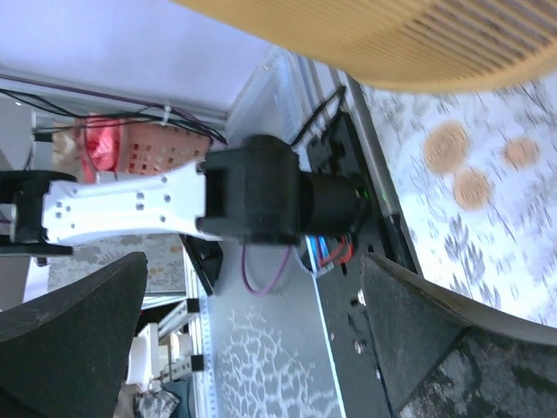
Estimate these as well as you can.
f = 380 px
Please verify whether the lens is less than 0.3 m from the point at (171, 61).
no
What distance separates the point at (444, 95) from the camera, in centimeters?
30.2 cm
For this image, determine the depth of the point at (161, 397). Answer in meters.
0.959 m
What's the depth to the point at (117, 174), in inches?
26.3 in
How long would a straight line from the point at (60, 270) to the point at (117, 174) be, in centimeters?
147.1 cm
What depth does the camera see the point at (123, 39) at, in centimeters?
50.9 cm
